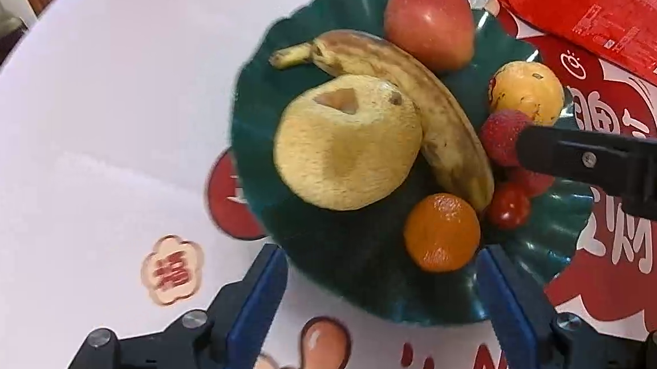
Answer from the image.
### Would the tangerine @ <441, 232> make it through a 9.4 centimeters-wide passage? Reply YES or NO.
YES

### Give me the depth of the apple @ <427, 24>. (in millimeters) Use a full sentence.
The distance between the lens and the apple @ <427, 24> is 200 millimeters.

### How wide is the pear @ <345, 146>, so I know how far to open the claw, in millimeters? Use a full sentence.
A gripper closing on the pear @ <345, 146> needs an opening of about 72 millimeters.

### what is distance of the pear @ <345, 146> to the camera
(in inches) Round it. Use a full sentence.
From the lens, the pear @ <345, 146> is about 6 inches away.

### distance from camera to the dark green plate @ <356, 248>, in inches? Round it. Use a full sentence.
Looking through the camera, the dark green plate @ <356, 248> is about 7 inches away.

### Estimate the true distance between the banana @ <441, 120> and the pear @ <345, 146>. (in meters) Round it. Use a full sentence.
Measured point to point, the banana @ <441, 120> and the pear @ <345, 146> are 0.07 meters apart.

